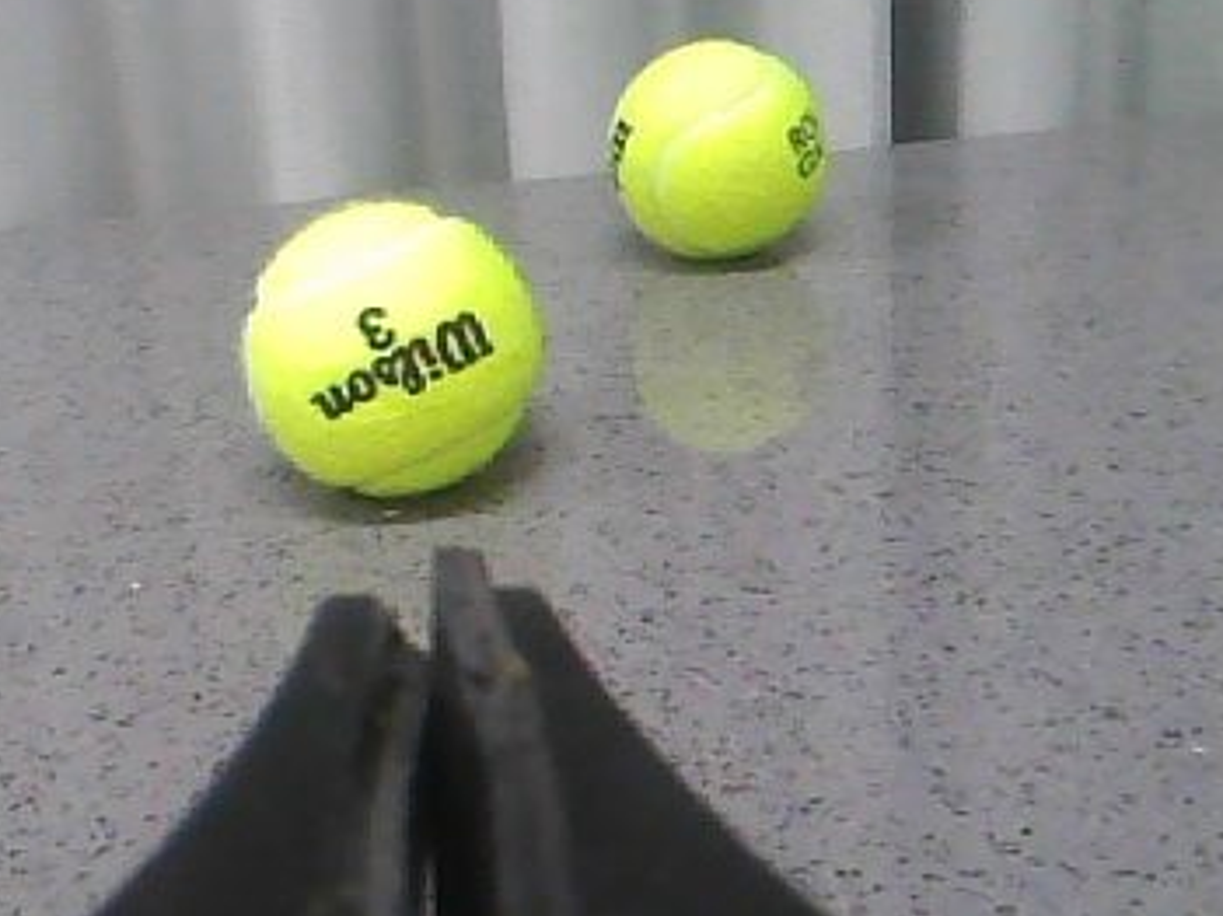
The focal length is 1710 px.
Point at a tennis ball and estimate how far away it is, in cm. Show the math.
Location: (393, 340)
Endpoints: (254, 304), (529, 396)
Span in the image = √((529 − 254)² + (396 − 304)²) = 290 px
Physical span ≈ 6.5 cm
Distance from the camera = focal length × physical span / span in the image = 1710 × 6.5 / 290 = 38.3 cm
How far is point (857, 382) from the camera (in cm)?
43.8
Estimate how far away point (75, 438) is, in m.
0.456
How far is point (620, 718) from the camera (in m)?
0.100
